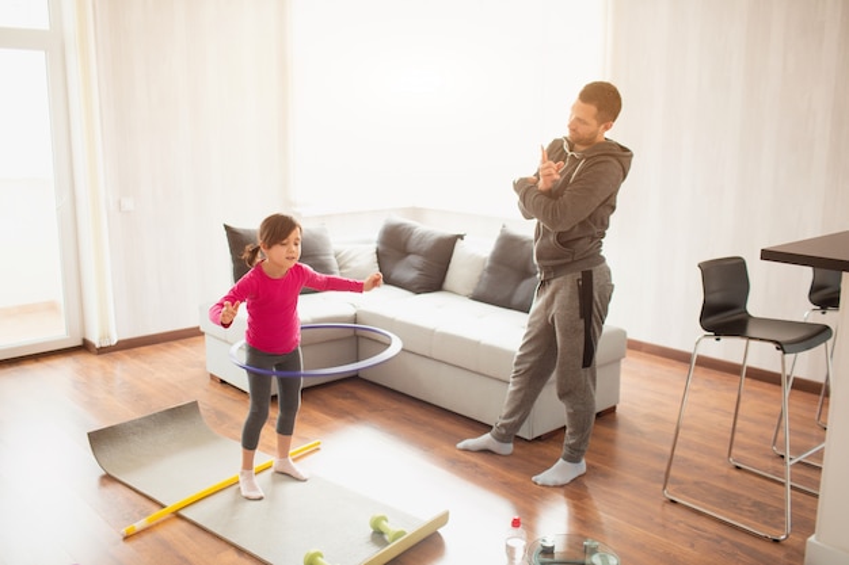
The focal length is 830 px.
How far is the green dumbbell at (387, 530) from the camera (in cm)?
318.7
